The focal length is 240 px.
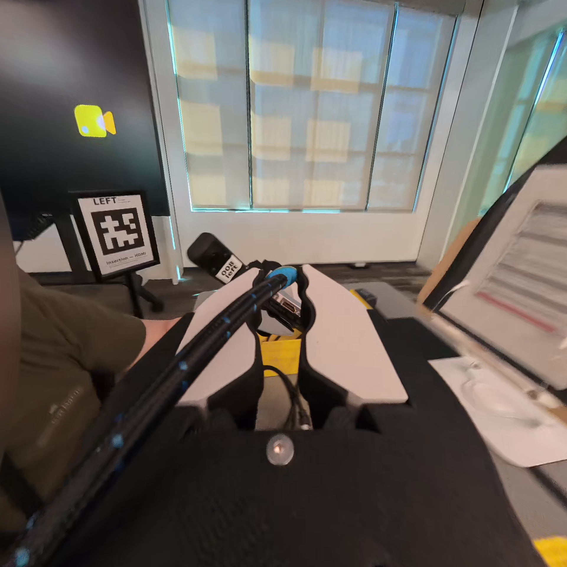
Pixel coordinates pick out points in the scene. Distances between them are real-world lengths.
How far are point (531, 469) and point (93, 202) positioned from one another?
3.976 feet

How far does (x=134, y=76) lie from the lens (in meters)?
1.156

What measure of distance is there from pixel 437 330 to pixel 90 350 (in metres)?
0.813

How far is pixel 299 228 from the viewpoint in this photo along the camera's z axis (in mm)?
3107

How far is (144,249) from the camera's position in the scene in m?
0.962

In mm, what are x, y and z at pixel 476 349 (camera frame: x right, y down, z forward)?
(322, 111, 398)

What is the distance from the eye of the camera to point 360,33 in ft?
8.155

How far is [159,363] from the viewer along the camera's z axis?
7.4 cm

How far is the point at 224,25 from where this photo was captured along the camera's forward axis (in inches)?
89.22

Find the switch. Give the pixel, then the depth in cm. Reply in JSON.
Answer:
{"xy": [286, 306], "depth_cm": 22.9}

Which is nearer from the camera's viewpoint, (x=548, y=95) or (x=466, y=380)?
(x=466, y=380)

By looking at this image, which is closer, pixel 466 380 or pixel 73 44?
pixel 466 380

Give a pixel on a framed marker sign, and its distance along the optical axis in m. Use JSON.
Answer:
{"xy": [116, 233], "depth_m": 0.862}

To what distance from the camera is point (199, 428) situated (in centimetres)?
6.3

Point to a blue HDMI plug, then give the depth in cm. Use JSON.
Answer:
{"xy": [283, 276], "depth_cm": 12.5}

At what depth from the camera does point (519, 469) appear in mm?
357

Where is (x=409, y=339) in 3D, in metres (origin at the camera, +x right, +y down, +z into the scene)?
(0.341, 0.151, 0.643)

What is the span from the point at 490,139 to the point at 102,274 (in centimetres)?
399.3

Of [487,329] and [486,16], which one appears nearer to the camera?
[487,329]

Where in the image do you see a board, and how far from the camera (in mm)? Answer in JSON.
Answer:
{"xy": [506, 291], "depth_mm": 390}

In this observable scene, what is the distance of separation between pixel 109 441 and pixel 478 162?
4.059 meters
